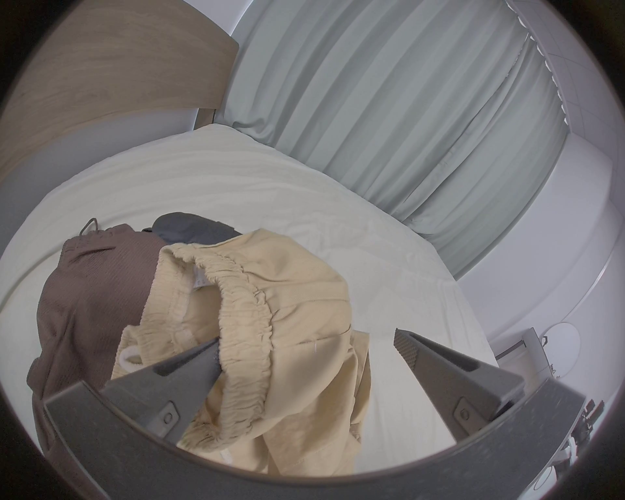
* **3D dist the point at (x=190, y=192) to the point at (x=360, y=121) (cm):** 98
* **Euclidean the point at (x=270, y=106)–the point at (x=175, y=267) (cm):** 100
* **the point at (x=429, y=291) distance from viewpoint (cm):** 60
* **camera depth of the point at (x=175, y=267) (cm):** 15
